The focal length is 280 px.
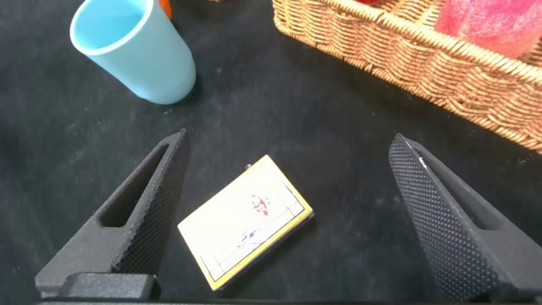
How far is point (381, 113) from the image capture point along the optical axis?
24.3 cm

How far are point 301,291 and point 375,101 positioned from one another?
17.3 centimetres

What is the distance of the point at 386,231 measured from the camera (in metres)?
0.207

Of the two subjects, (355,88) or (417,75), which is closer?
(417,75)

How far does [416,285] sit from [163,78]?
27.1 centimetres

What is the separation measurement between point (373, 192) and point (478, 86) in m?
0.104

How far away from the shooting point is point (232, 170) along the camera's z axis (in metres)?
0.257

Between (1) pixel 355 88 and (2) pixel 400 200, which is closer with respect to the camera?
(2) pixel 400 200

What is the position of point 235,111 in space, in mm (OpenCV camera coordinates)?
(-35, -45, 280)

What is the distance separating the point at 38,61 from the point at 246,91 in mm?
331

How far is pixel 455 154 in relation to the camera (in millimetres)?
216

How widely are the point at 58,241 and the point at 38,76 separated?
0.809 feet

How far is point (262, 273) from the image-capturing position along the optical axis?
0.217 metres

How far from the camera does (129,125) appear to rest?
307 millimetres

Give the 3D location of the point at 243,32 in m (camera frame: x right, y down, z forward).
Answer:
(-0.030, -0.142, 0.318)

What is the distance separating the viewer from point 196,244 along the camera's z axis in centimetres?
22.2

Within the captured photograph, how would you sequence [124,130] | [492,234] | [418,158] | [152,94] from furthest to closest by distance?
[124,130] → [152,94] → [418,158] → [492,234]

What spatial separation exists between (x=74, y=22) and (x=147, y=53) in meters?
0.072

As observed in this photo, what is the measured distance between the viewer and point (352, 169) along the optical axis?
0.231 m

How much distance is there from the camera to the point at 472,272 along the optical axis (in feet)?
0.239

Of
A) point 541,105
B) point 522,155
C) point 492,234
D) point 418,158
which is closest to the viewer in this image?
point 492,234

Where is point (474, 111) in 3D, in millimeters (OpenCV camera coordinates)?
(159, -34, 211)
